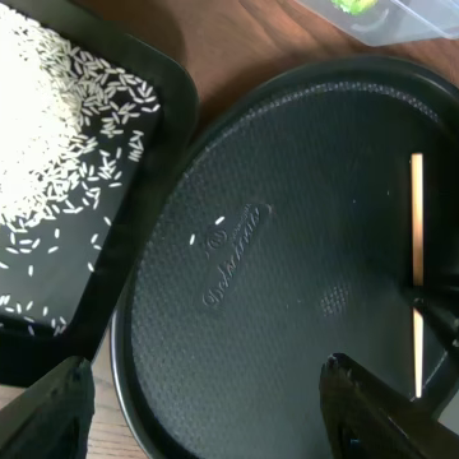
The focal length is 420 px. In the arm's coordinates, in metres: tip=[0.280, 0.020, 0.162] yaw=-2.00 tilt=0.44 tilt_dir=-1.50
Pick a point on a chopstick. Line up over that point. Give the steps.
Chopstick: at (416, 154)
Going straight down, the gripper lands at: (98, 221)
Gap right in the image: about 0.246 m
Gap up in the image: about 0.036 m
Image right, in the arm's axes = (cos(yaw), sin(yaw)) = (cos(-2.00), sin(-2.00)) = (-0.416, -0.909)
Image up, in the arm's axes = (-sin(yaw), cos(yaw)) = (0.909, -0.416)
Move = gap right * image right + gap up * image up = 0.246 * (-0.416, -0.909) + 0.036 * (0.909, -0.416) = (-0.070, -0.239) m
New position = tip + move = (0.280, 0.020) + (-0.070, -0.239) = (0.210, -0.219) m
Distance to move = sqrt((-0.070)^2 + (-0.239)^2) = 0.249 m
Lined up already (within 0.02 m)? 0.249 >= 0.02, so no
